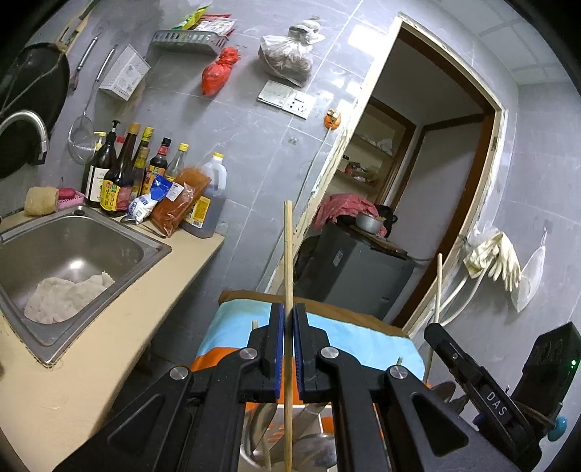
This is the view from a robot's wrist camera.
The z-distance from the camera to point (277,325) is 10 centimeters.
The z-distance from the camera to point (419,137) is 161 centimeters.
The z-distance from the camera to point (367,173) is 193 centimeters.
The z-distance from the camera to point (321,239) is 161 centimeters.
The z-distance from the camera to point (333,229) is 147 centimeters.
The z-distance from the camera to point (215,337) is 33 centimeters.
